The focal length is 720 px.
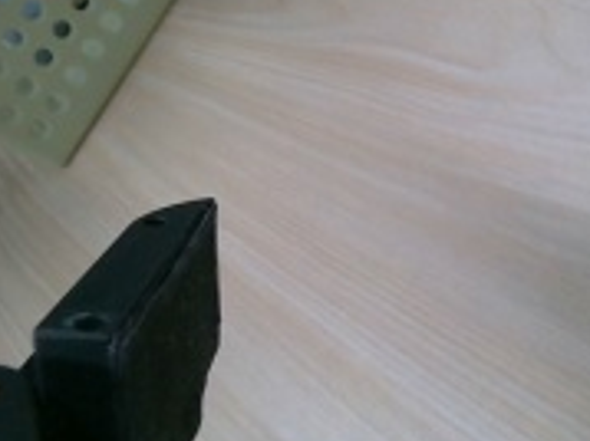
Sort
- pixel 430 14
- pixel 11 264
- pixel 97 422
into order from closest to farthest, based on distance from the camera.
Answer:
1. pixel 97 422
2. pixel 430 14
3. pixel 11 264

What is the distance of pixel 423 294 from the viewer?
0.639ft

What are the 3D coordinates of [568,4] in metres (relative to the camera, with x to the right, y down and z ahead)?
(0.078, -0.062, 0.197)

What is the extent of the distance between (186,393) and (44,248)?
276 mm

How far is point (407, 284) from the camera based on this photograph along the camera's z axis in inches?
7.85

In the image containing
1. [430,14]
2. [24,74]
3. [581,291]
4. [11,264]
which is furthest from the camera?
[11,264]

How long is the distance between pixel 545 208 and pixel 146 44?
0.777ft

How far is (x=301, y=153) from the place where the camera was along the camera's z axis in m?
0.250

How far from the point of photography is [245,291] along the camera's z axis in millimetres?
243

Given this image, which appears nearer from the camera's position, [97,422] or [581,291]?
[97,422]

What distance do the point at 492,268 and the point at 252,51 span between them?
153mm

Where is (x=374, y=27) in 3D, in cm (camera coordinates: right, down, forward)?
(2.8, -6.8, 25.0)

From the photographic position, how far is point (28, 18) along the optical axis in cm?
31.5

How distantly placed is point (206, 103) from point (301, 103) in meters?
0.057

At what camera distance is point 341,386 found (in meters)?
0.202

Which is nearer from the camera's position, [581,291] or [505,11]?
[581,291]

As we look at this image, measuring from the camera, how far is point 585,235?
169 mm

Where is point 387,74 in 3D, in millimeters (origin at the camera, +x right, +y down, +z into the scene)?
(31, -49, 236)

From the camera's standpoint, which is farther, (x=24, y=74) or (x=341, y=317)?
(x=24, y=74)

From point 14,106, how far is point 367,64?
0.561 ft

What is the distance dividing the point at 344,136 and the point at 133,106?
0.453 feet

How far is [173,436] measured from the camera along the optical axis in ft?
0.272

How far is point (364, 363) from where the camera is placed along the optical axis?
0.200 m
